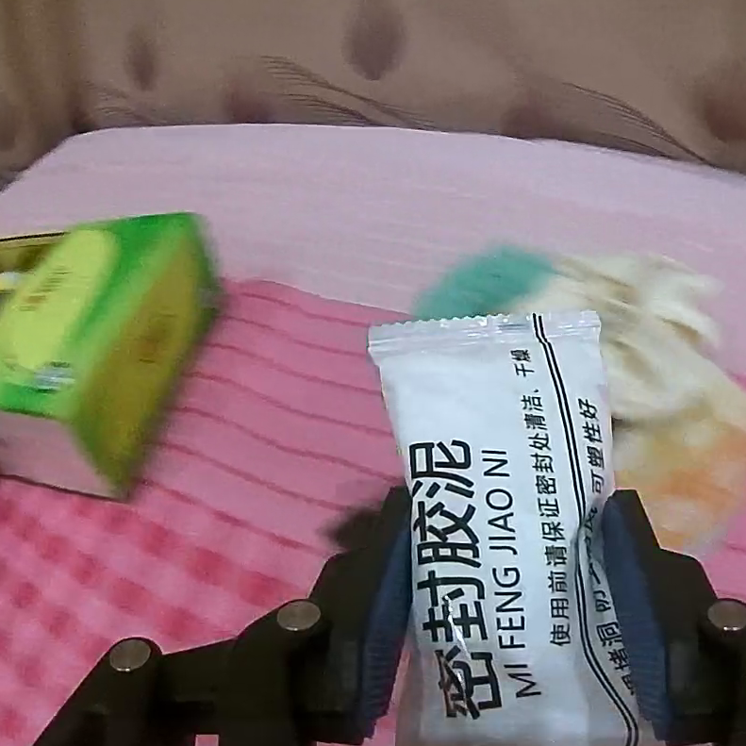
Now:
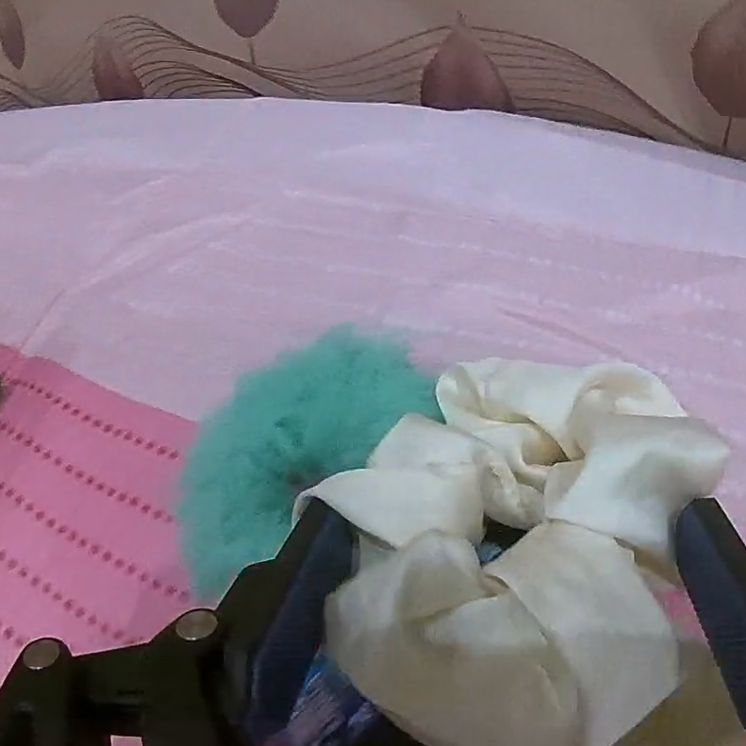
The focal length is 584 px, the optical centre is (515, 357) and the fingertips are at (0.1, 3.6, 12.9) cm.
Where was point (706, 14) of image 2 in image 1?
[705, 70]
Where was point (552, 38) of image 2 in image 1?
[598, 87]
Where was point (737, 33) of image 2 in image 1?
[727, 82]
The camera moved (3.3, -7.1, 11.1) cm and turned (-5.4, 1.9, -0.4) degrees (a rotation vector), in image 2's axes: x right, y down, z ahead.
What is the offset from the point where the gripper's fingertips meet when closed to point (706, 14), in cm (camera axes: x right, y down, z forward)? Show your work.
Same point in image 1: (705, 70)
Lens distortion: too large to triangulate
Estimated depth ≈ 22.1 cm
Right of the camera ≈ 8.7 cm
Down from the camera ≈ -15.6 cm
From the fingertips = (right, down, depth) − fingertips = (8.7, -15.6, 22.1) − (0.1, 3.6, 12.9) = (8.6, -19.2, 9.2) cm
Between the fingers? no
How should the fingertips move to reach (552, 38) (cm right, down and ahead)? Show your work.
Same point in image 1: (598, 87)
Lens distortion: too large to triangulate
Estimated depth ≈ 25.6 cm
Right of the camera ≈ 1.8 cm
Down from the camera ≈ -15.7 cm
From the fingertips = (right, down, depth) − fingertips = (1.8, -15.7, 25.6) − (0.1, 3.6, 12.9) = (1.7, -19.3, 12.7) cm
Between the fingers? no
